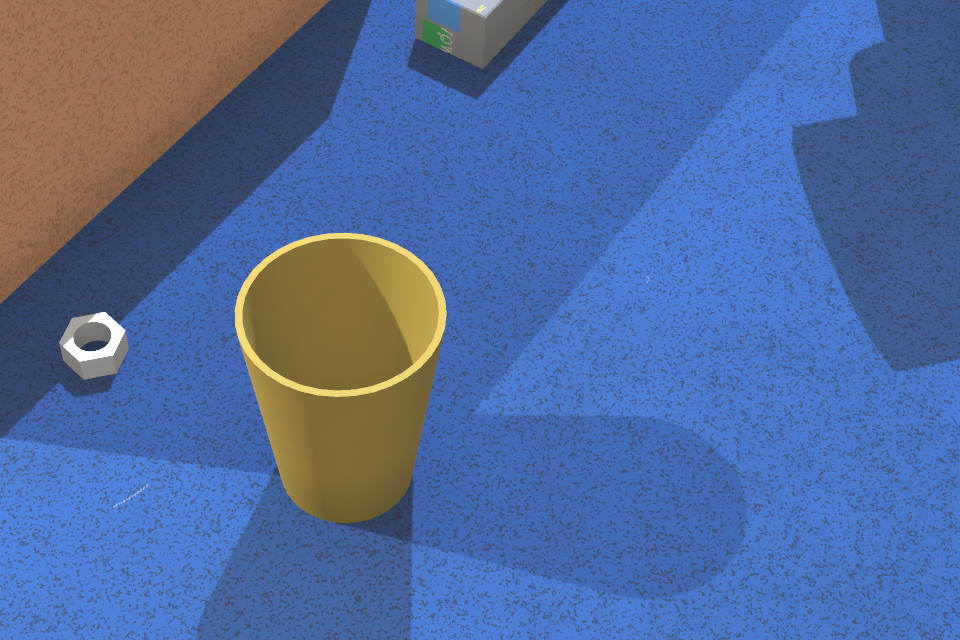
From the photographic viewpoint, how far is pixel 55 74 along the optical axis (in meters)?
0.79

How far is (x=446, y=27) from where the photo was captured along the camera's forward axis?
0.94 m

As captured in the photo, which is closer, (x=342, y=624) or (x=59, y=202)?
(x=342, y=624)

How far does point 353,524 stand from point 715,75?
334 mm

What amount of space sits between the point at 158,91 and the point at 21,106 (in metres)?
0.10

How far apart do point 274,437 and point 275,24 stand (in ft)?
0.95

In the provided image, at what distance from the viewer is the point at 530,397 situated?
2.655ft

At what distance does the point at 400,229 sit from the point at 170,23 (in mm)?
146

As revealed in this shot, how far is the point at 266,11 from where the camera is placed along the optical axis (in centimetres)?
92.0

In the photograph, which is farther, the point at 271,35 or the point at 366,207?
the point at 271,35

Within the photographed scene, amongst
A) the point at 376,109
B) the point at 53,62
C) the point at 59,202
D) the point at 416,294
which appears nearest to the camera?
the point at 416,294

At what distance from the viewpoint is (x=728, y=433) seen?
801mm

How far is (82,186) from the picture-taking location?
0.85 meters

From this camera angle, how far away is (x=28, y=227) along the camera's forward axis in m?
0.82

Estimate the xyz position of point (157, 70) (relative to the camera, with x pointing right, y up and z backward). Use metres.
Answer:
(-0.154, 0.119, -0.857)

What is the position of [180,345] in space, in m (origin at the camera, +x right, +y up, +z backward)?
(-0.137, -0.012, -0.821)

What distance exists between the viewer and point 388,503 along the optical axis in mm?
763

